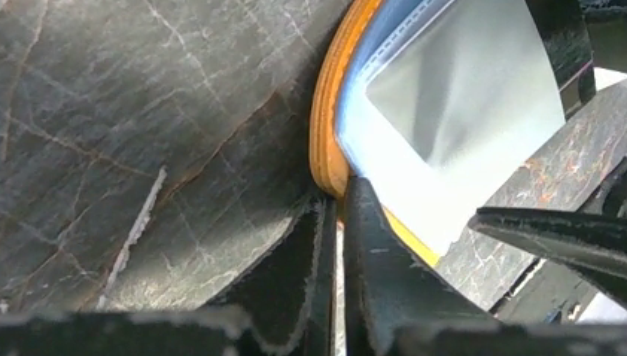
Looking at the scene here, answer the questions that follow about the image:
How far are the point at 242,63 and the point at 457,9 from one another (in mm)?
50

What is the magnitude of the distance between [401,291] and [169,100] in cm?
5.2

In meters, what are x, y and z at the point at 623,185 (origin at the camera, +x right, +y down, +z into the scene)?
(0.174, 0.004, 0.354)

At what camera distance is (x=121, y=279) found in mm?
121

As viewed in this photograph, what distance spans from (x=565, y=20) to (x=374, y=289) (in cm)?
10.4

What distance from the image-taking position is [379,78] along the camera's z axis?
0.134 m

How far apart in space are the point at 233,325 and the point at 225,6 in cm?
8.1

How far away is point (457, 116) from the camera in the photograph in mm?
158

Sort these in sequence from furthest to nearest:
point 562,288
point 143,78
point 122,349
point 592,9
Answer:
1. point 562,288
2. point 592,9
3. point 143,78
4. point 122,349

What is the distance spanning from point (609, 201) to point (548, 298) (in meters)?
0.064

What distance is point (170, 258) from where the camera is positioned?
12.7 cm

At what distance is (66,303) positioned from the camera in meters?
0.115

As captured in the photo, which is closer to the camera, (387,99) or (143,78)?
(143,78)

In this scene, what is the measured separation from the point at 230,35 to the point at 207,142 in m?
0.021

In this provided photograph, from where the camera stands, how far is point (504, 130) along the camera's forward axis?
0.172 metres

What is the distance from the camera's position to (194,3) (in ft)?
0.341

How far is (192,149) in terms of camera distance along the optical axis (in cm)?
11.8

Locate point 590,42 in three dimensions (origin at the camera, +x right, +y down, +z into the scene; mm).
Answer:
(75, -36, 167)

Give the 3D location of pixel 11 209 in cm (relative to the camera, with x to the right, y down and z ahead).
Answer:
(-4.5, 0.4, 9.9)

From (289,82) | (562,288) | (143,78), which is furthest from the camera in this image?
(562,288)

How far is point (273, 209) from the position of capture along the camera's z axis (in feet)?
0.469

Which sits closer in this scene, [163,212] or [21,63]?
[21,63]

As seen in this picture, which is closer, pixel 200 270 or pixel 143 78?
pixel 143 78
